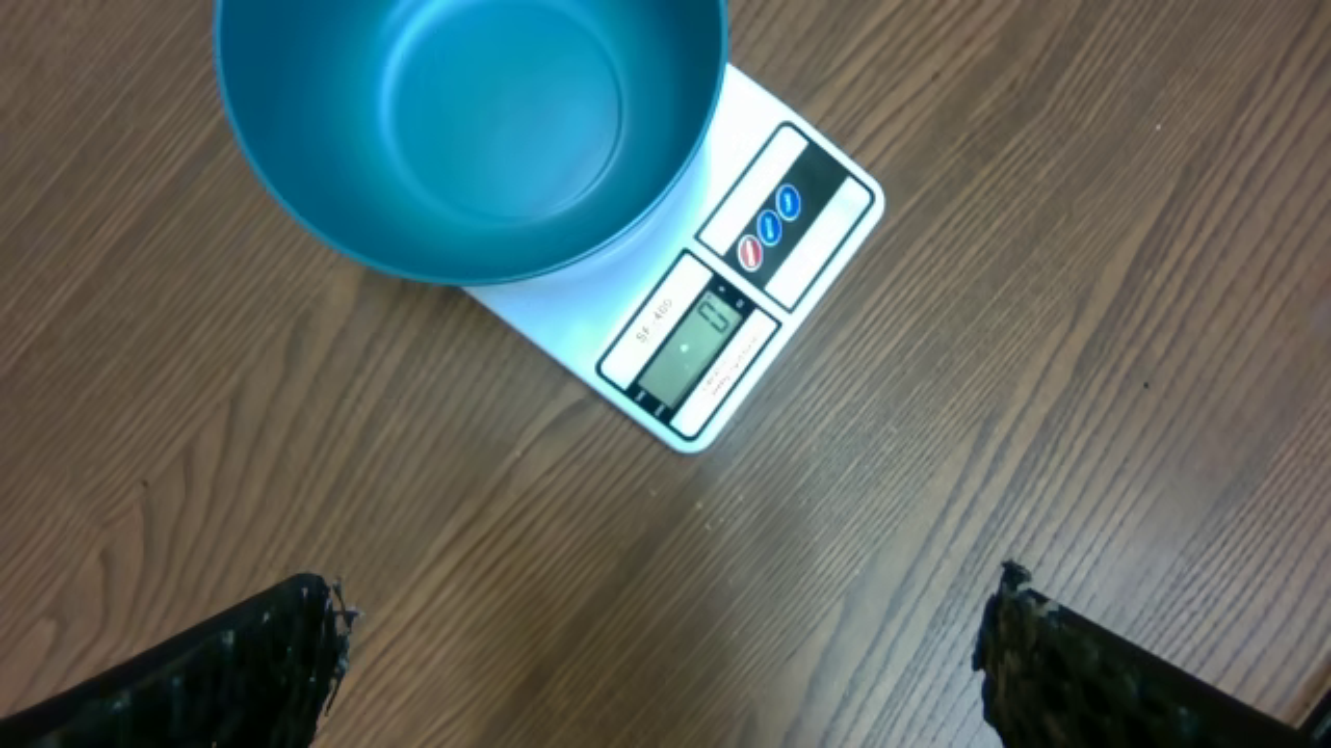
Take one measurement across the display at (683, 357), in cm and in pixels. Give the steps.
Actual size ≈ 5.2 cm
Edge pixels: (655, 395), (726, 303)
Size in the image = √((726 − 655)² + (395 − 303)²) = 116 px
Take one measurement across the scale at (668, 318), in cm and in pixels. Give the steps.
Actual size ≈ 15.2 cm
Edge pixels: (580, 379), (788, 109)
Size in the image = √((788 − 580)² + (379 − 109)²) = 341 px
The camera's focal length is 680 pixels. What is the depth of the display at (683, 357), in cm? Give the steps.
Depth = focal length × actual size ÷ size in the image = 680 × 5.2 ÷ 116 = 30.5 cm
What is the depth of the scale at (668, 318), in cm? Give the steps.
Depth = focal length × actual size ÷ size in the image = 680 × 15.2 ÷ 341 = 30.3 cm
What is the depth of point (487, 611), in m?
0.313
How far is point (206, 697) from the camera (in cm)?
7.0
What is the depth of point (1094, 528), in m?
0.317
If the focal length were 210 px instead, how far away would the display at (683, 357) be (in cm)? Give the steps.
Depth = focal length × actual size ÷ size in the image = 210 × 5.2 ÷ 116 = 9.4 cm
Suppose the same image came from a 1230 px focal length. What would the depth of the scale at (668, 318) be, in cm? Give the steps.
Depth = focal length × actual size ÷ size in the image = 1230 × 15.2 ÷ 341 = 54.8 cm
